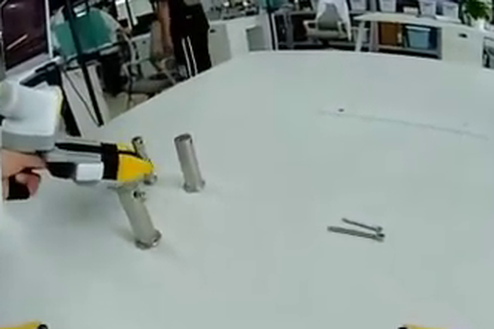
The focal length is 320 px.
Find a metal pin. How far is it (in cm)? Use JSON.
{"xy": [194, 183], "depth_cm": 36.5}
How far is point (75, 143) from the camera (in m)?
0.369
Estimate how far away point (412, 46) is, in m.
3.686
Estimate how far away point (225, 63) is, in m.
1.004
